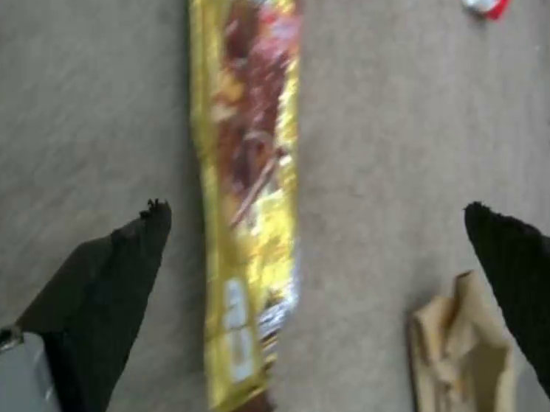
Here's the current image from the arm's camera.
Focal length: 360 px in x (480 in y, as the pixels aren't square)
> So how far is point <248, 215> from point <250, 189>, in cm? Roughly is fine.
1 cm
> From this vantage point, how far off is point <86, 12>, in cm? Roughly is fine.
14 cm
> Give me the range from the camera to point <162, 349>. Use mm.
149 mm
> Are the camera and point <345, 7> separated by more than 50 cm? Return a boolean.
false
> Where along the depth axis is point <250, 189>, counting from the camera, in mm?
170 mm
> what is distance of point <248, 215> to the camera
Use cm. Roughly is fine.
17 cm
